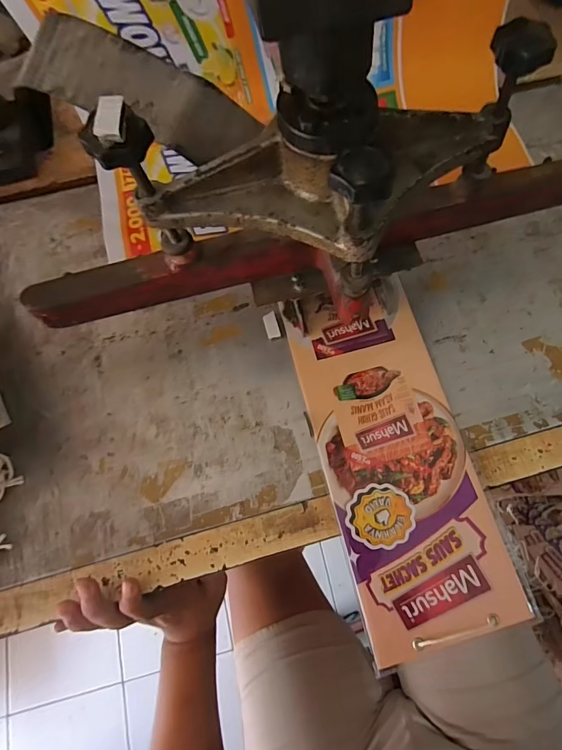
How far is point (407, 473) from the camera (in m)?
0.343
